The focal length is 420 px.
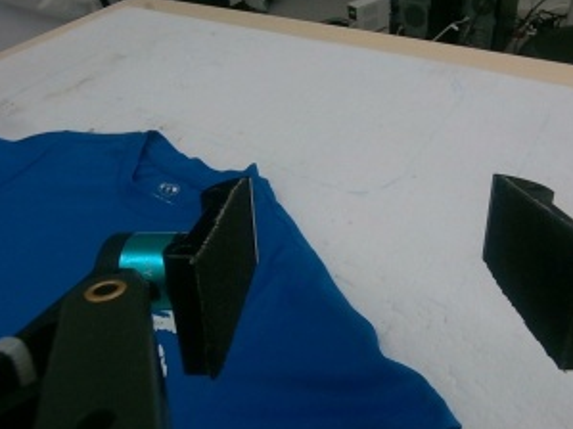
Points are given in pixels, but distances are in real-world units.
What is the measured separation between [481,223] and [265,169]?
16.5cm

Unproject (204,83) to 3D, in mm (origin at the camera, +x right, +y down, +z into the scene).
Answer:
(-87, -140, 452)

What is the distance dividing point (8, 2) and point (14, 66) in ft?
4.558

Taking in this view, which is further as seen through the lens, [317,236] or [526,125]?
[526,125]

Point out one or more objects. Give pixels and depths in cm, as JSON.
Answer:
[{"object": "shirt", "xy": [39, 200], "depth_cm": 34.9}]

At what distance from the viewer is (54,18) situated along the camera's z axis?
1.747m

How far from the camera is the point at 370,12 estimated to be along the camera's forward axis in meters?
1.825

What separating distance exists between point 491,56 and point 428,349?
0.323 metres

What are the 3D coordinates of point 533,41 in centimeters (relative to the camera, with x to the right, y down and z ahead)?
(55.2, -38.9, 86.9)

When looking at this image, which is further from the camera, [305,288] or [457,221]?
[457,221]

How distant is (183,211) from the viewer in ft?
0.998

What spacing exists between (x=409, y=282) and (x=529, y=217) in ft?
0.520

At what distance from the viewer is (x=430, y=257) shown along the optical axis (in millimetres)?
242

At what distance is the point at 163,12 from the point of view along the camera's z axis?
65.8 cm

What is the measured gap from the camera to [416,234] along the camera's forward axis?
0.839 feet

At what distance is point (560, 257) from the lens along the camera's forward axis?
7.1cm

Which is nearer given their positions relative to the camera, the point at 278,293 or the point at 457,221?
the point at 278,293

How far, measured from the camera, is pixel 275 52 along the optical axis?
47.8 cm
